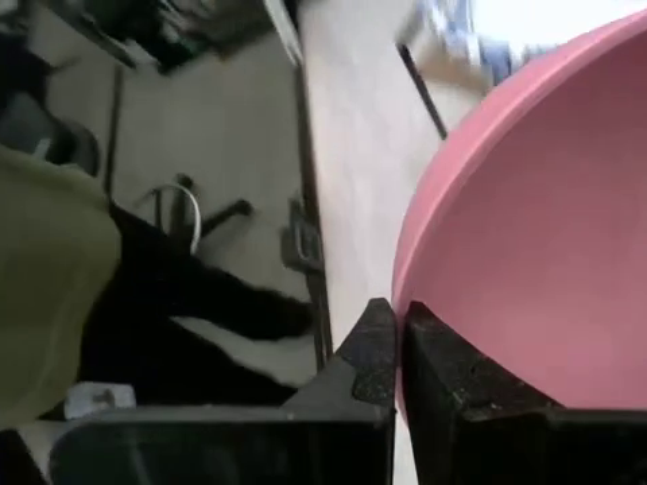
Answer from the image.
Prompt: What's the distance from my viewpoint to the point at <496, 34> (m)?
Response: 0.314

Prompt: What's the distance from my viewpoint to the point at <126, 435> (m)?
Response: 0.037

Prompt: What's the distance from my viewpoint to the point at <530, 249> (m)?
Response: 0.132

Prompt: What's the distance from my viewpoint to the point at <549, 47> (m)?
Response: 0.289

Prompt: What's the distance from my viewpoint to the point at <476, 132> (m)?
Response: 0.092

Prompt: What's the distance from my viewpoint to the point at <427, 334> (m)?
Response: 0.084

